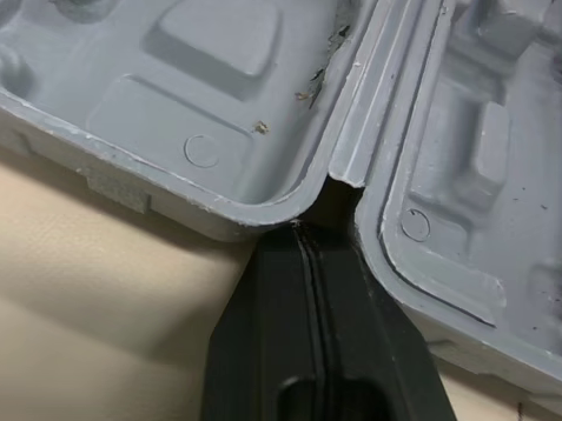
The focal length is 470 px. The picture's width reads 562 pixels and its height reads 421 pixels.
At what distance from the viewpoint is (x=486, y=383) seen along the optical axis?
0.311 ft

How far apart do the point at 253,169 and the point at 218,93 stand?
0.062ft

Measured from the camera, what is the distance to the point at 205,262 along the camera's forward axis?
87 millimetres

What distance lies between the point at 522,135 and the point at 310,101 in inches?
2.40

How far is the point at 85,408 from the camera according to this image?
73 millimetres

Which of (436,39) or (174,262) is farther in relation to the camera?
(436,39)

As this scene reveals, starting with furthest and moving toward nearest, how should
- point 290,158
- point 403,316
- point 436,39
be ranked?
1. point 436,39
2. point 290,158
3. point 403,316

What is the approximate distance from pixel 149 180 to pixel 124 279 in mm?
20

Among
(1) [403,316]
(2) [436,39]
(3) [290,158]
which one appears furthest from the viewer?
(2) [436,39]

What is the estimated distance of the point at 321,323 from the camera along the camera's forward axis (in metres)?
0.066

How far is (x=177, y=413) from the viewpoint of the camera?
0.252 feet

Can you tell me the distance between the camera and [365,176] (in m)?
0.085

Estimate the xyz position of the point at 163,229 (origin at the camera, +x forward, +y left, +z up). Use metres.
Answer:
(0.087, 0.022, -0.004)

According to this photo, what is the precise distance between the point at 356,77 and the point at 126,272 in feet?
0.205

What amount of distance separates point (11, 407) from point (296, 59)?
0.290 ft

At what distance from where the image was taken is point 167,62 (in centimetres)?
9.8

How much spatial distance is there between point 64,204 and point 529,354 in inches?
3.41

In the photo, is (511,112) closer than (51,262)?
No

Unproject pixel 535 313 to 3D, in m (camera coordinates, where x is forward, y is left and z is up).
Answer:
(0.103, -0.055, -0.022)

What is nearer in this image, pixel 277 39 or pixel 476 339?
pixel 476 339

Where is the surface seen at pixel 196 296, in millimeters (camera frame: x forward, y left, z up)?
(84, 15, -16)

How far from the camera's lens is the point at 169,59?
98 millimetres

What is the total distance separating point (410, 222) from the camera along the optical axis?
0.100m
